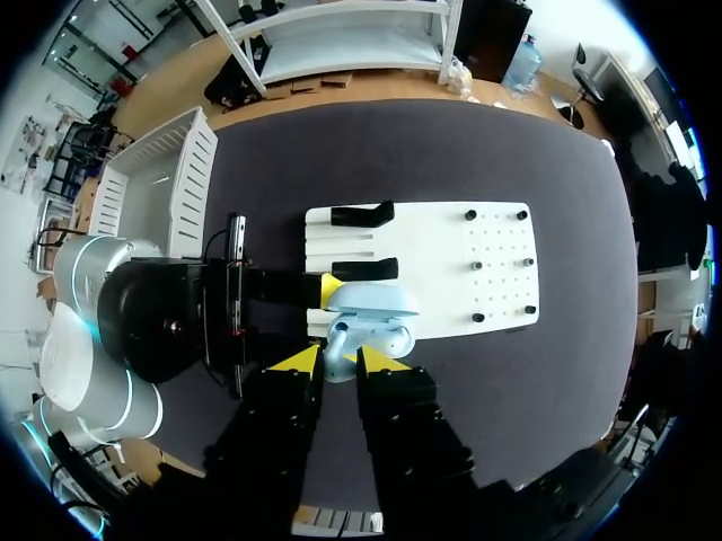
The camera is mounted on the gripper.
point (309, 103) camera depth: 115.2 centimetres.
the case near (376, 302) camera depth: 11.5 centimetres.
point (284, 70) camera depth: 106.7 centimetres.
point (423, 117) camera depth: 28.8 centimetres.
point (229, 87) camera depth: 109.2 centimetres.
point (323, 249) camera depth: 27.7 centimetres.
